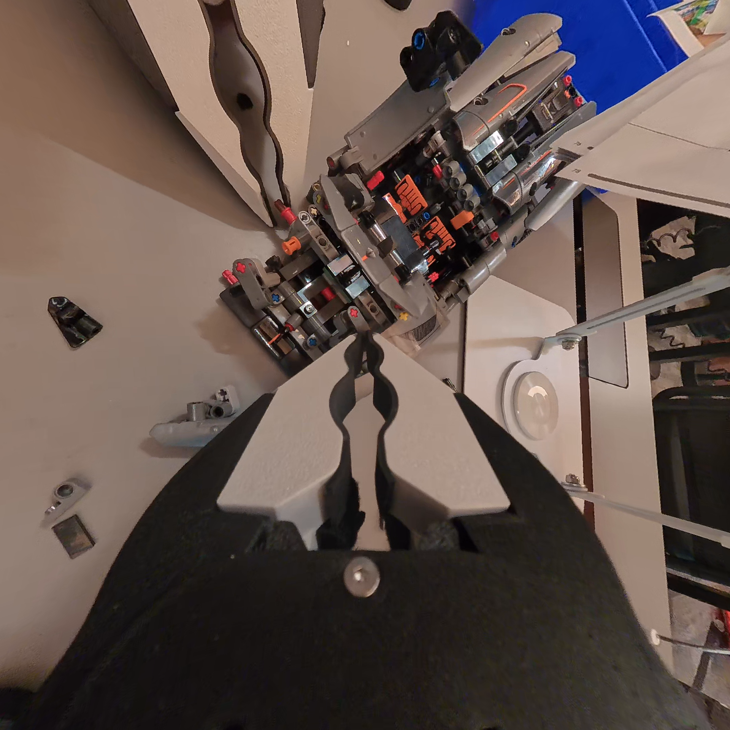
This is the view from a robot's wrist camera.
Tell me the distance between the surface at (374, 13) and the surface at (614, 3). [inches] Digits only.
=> 7.9
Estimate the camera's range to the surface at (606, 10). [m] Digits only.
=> 0.261
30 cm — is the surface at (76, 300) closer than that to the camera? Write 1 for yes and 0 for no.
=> 1
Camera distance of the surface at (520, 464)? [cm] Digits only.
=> 7.3
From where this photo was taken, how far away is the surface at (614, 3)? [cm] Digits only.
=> 25.5
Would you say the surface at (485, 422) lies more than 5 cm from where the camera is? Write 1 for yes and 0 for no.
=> 1
